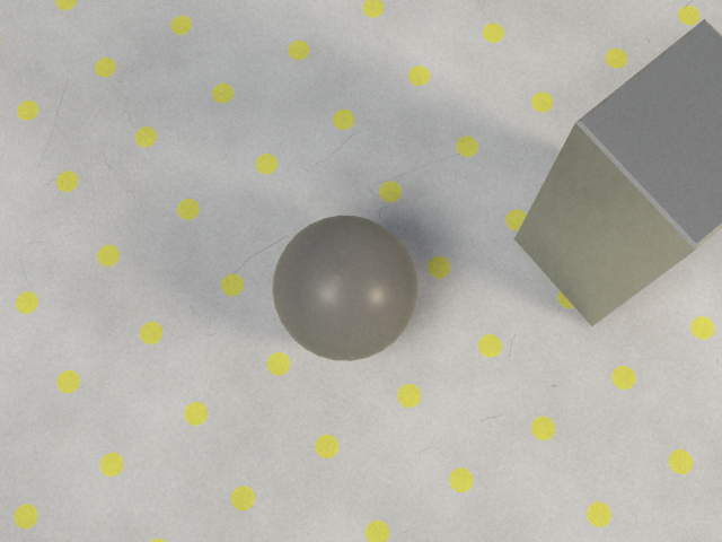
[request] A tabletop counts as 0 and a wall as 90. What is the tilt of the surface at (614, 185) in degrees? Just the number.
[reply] 90
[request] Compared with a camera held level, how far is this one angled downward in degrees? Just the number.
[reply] 77
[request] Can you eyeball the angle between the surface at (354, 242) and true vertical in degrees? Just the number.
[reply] 64
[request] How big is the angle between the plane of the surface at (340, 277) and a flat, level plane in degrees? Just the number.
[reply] 6
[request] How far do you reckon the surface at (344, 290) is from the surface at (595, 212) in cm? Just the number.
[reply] 6.9
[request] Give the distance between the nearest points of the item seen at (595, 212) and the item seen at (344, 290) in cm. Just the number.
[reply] 3.6
